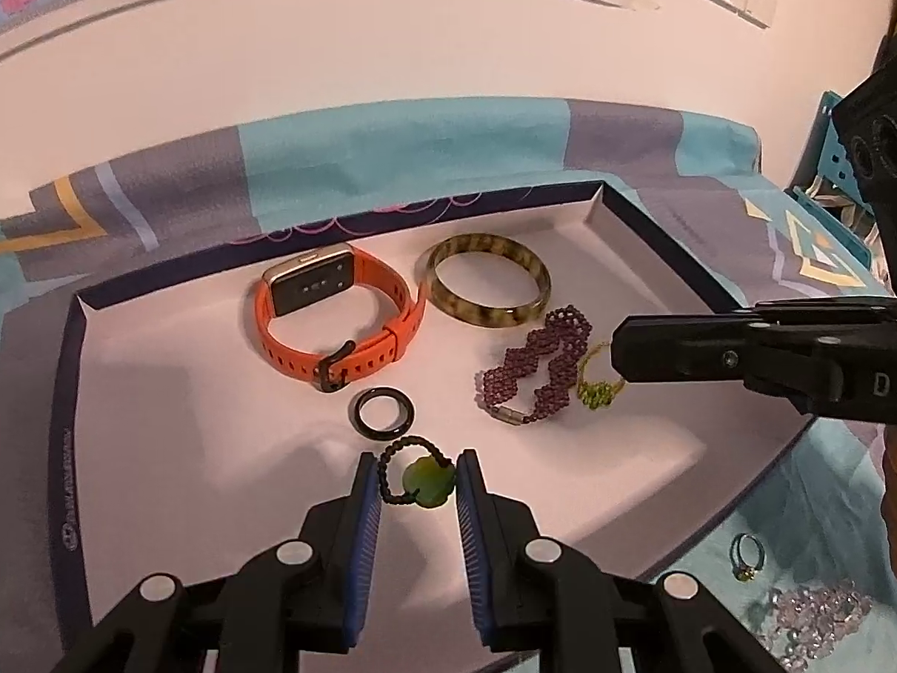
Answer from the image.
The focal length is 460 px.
Where would the orange watch land, top or bottom, once the image is given a quarter-turn counterclockwise? bottom
Suppose another picture is butted against this photo's right edge. Is the orange watch nearer that shared border than the opposite edge? no
Suppose the image is a map with north at the bottom. Is the orange watch north of the green stone pendant? no
